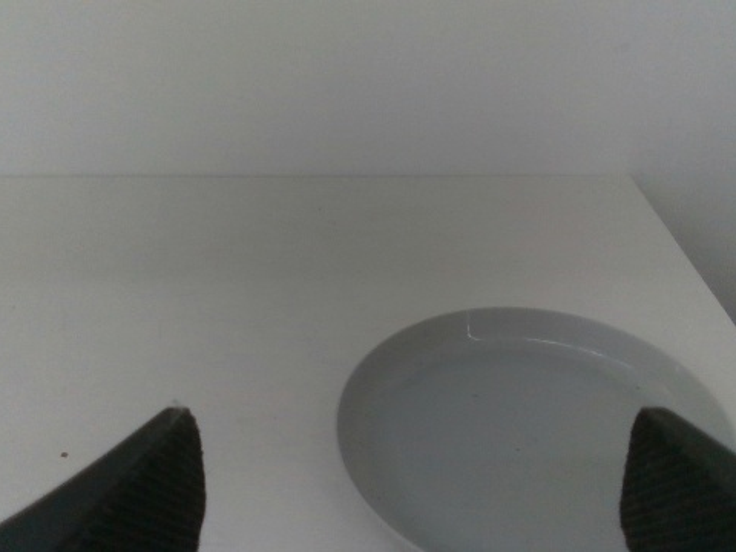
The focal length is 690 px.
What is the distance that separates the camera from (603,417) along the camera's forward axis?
0.354 m

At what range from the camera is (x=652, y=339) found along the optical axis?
414 millimetres

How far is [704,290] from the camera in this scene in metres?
0.463

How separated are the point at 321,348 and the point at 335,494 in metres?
0.112

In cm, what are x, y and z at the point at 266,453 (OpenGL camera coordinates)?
(-4.9, -8.6, -33.4)

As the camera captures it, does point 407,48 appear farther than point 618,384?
Yes

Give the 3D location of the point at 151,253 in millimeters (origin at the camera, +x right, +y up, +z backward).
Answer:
(-159, 16, -510)

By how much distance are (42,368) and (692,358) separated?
0.369m

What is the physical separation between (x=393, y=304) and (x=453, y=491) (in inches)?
6.31

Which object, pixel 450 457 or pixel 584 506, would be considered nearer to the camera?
pixel 584 506

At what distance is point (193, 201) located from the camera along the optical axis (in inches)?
23.18

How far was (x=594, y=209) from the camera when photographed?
0.574 m

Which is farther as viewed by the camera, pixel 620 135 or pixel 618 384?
pixel 620 135

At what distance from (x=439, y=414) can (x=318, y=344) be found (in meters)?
0.092

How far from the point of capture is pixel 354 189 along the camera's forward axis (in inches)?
24.05

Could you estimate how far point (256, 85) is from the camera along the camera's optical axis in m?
0.588

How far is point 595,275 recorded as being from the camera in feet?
1.576

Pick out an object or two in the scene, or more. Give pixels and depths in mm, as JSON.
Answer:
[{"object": "grey bowl", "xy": [538, 414], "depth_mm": 357}]
